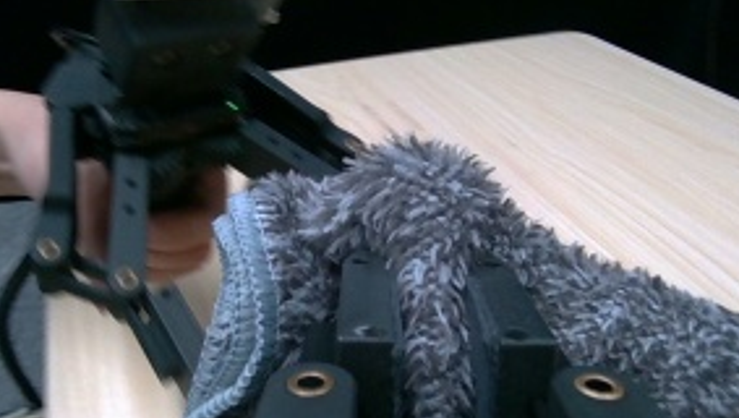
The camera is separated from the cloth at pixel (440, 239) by 91 mm.
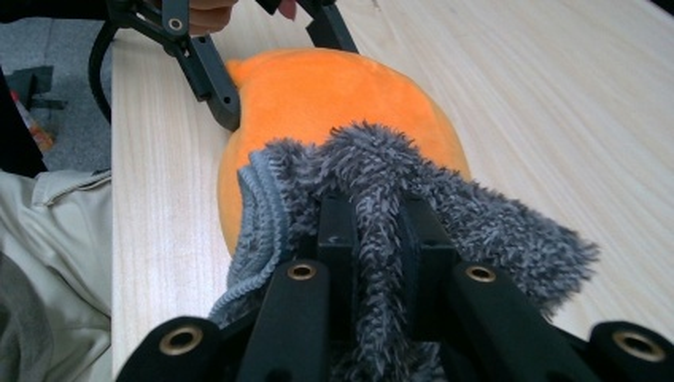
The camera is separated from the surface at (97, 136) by 1092 mm.
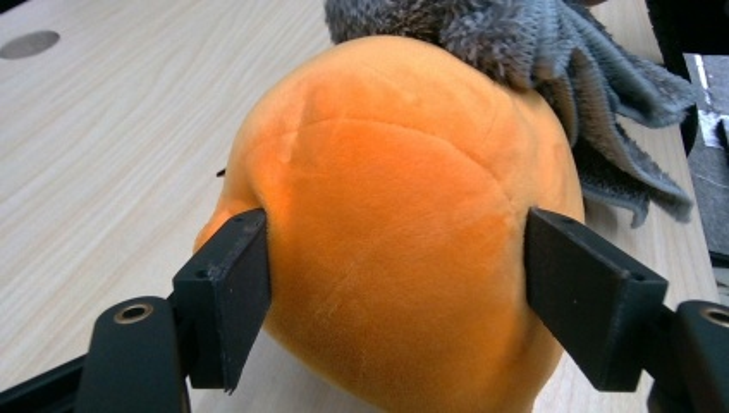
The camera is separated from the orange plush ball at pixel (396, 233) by 84 mm.
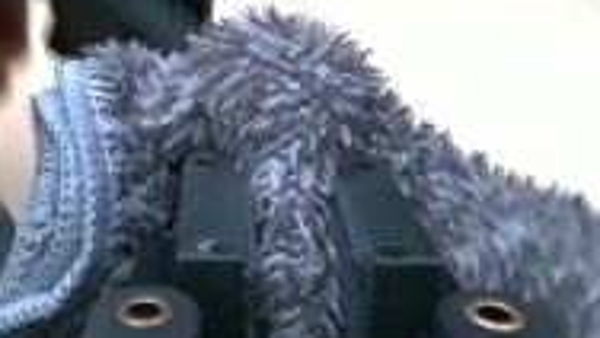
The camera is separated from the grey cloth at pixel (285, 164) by 90 mm.
